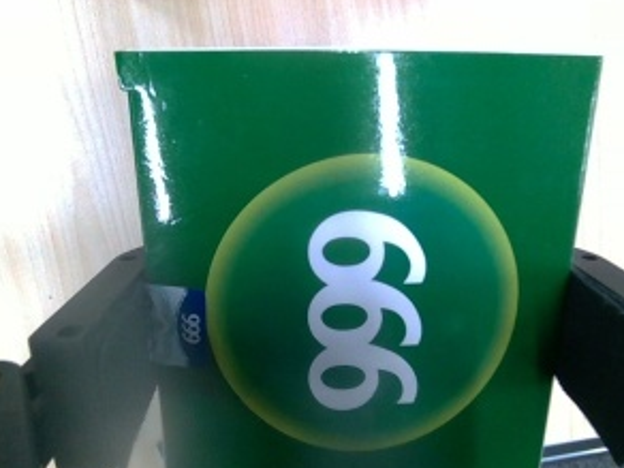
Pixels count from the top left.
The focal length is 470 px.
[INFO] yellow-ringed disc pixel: (362, 308)
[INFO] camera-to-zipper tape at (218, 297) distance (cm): Not in frame
